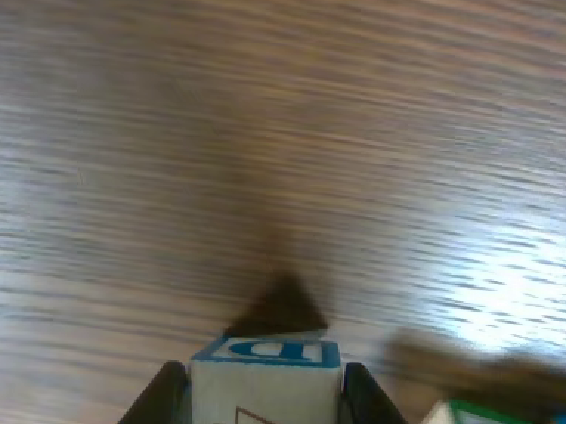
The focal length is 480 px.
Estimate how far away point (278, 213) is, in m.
0.103
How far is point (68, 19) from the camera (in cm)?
8.7
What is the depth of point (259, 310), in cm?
11.5
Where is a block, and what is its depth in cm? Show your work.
Pixel: (263, 378)
Edges: (192, 408), (337, 408)
Apparent span = 337 - 192 = 145 px
Physical span ~ 2.5 cm
Depth = focal length * physical span / apparent span = 480 * 2.5 / 145 = 8.3 cm
